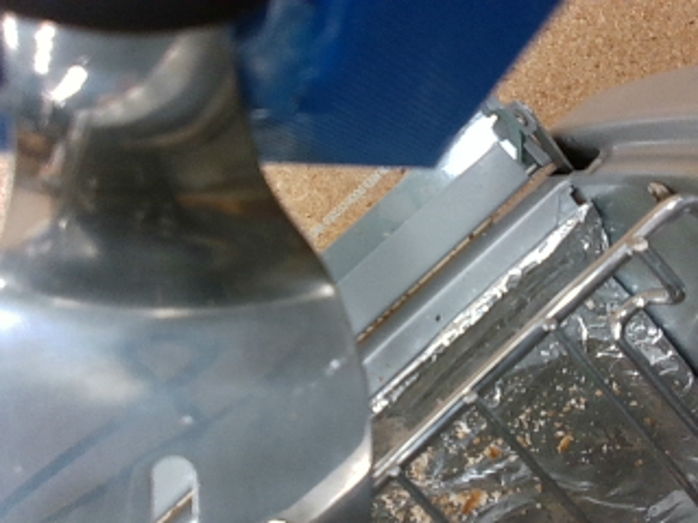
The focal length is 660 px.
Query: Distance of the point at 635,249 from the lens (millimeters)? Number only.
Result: 113
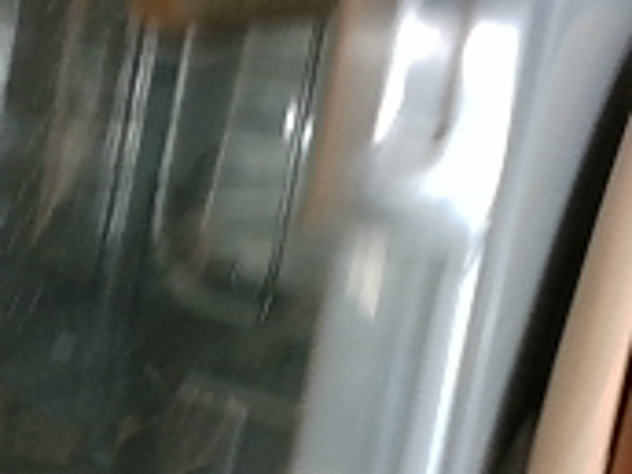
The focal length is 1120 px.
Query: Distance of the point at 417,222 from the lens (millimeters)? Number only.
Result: 126
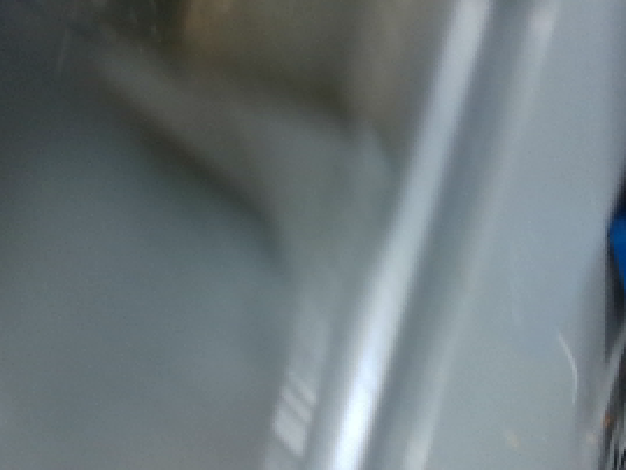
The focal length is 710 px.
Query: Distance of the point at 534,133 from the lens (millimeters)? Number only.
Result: 68
